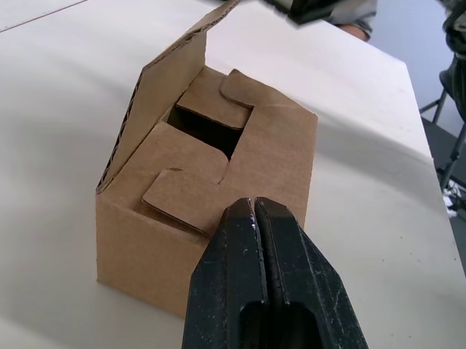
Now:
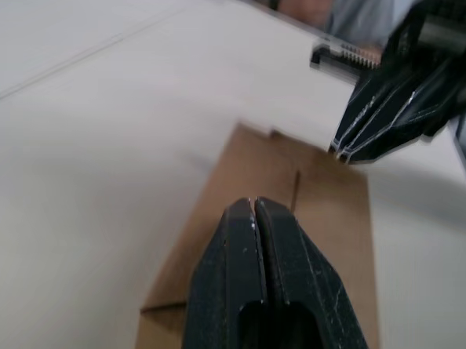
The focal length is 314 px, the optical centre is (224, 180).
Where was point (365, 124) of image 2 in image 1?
moved
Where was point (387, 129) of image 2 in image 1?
moved
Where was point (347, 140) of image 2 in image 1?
moved
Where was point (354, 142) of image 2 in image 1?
moved
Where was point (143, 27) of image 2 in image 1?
out of view
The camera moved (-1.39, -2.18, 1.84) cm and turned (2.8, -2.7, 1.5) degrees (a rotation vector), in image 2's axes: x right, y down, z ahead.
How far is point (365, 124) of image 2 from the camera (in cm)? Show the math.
Match in image 1: it moved, so can't triangulate
Depth by eye ≈ 11.4 cm
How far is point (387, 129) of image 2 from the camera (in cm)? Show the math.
Match in image 1: it moved, so can't triangulate
Depth by eye ≈ 11.0 cm
